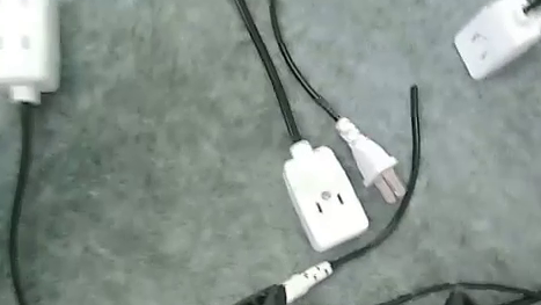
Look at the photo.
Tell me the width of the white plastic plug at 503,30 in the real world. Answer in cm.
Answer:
3.2
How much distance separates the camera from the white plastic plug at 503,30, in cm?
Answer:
27.5
